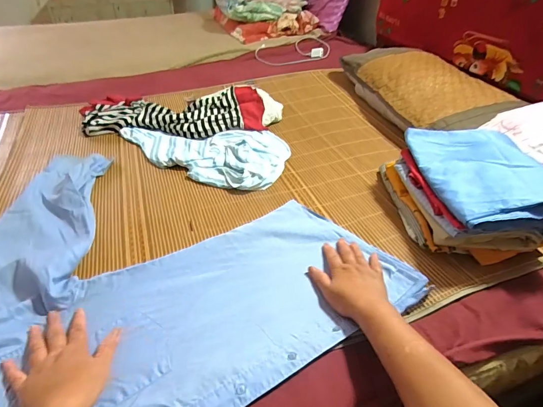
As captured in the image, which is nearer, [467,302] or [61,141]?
[467,302]

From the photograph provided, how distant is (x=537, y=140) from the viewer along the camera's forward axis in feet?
2.346

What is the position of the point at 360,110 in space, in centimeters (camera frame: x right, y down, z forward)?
(27.2, -28.7, 107.2)

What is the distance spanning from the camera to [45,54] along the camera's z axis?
1261mm

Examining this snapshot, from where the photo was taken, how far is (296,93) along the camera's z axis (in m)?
1.168

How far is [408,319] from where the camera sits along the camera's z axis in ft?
1.732

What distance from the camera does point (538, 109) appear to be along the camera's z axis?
76.7 centimetres

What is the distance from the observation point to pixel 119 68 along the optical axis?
51.90 inches

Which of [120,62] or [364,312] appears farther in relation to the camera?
[120,62]

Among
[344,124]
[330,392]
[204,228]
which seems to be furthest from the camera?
[344,124]

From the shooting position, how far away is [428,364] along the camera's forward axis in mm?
388

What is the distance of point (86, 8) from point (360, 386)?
103.36 inches

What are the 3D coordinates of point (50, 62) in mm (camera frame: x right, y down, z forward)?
(-816, -522, 1246)

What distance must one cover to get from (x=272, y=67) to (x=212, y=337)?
1.095m

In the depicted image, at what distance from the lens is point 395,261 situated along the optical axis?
1.987 feet

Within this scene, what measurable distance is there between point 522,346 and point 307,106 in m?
0.823

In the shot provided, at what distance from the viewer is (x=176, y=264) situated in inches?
22.53

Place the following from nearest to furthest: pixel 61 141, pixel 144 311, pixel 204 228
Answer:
pixel 144 311
pixel 204 228
pixel 61 141

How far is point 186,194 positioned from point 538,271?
65.2cm

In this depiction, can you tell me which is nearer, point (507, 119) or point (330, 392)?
point (330, 392)

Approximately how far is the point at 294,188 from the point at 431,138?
29.8 cm

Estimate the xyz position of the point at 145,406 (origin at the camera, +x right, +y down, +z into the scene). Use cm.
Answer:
(-15.0, 24.0, 40.3)

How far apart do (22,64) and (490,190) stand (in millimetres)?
1500
